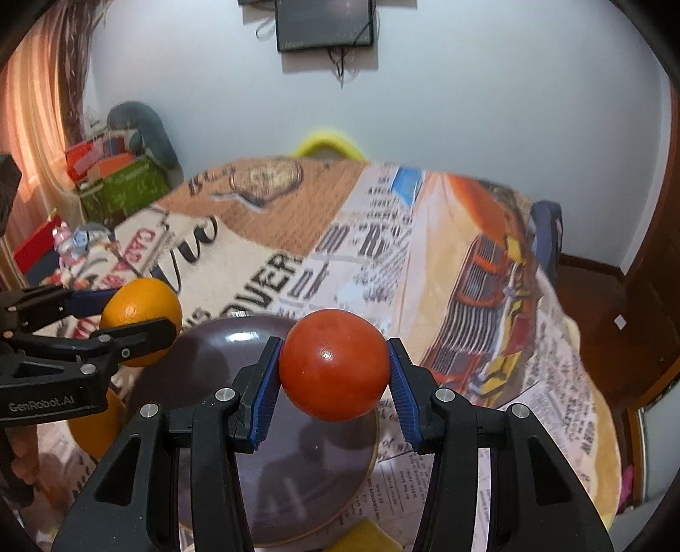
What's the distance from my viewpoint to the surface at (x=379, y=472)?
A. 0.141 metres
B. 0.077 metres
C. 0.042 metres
A

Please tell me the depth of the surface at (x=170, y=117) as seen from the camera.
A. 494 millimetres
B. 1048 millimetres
B

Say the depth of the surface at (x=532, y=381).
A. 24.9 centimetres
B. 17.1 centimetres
B

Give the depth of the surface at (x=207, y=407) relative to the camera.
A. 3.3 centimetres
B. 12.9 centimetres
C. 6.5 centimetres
C

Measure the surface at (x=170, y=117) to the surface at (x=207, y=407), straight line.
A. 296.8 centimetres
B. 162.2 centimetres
B

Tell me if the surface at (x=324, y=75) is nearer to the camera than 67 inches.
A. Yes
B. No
A

